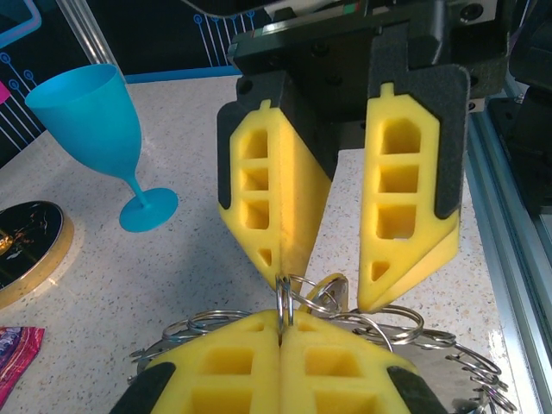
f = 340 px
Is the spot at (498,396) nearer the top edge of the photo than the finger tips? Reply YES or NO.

NO

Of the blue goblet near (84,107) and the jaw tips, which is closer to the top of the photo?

the blue goblet near (84,107)

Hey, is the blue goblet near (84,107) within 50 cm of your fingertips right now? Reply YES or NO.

YES

